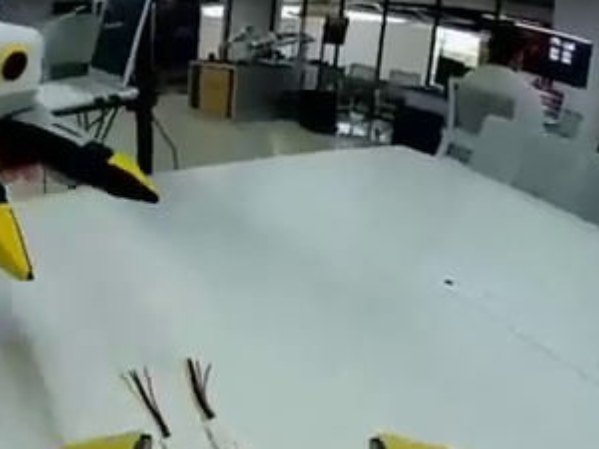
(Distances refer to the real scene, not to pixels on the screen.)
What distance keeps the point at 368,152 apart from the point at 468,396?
0.804 metres

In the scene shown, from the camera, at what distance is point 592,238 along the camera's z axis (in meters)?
0.720

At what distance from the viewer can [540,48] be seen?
2.614m

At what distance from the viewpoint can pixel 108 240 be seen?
0.477m

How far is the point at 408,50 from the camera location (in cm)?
536.8

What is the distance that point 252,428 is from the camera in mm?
260

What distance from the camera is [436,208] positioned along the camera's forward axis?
0.716 metres

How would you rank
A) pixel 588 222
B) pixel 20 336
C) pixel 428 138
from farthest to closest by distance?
pixel 428 138
pixel 588 222
pixel 20 336

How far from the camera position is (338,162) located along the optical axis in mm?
912

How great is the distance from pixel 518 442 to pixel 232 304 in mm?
281

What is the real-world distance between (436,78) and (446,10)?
1166 millimetres

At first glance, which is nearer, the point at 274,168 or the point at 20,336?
the point at 20,336

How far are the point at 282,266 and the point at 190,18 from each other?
6294 mm

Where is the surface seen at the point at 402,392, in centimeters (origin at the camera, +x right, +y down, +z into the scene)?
(8.3, 12.9, 30.7)

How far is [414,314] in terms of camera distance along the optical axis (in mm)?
408

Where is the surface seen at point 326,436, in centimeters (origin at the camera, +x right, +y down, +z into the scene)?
(2.1, 14.2, 26.0)

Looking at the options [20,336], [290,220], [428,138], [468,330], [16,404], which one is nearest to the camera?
[16,404]

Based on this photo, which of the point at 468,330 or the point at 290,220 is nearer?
the point at 468,330

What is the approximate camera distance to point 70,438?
8.70 inches

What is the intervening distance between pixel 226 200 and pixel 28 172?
1.265 ft

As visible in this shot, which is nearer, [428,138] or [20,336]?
[20,336]

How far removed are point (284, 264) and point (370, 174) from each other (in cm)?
44.6

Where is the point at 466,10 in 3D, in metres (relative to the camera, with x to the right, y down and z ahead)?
(2.301, -2.890, 4.883)
